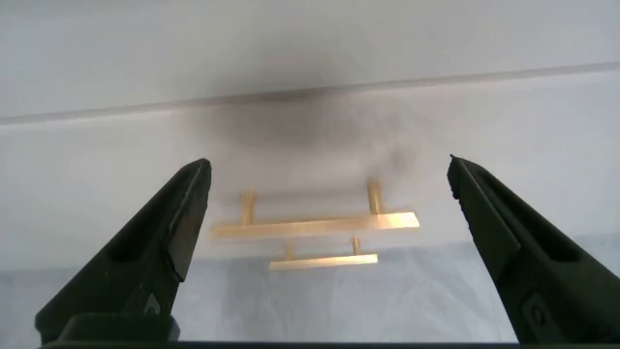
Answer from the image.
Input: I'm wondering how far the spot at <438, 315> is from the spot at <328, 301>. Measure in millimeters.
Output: roughly 200 mm
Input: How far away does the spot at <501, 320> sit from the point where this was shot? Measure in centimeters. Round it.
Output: roughly 55 cm
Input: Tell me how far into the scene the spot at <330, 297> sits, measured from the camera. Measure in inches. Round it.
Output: roughly 24 in
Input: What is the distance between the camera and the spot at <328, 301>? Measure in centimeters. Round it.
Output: roughly 60 cm
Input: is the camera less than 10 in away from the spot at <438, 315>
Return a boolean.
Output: false
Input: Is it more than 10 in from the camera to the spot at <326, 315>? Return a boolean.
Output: true
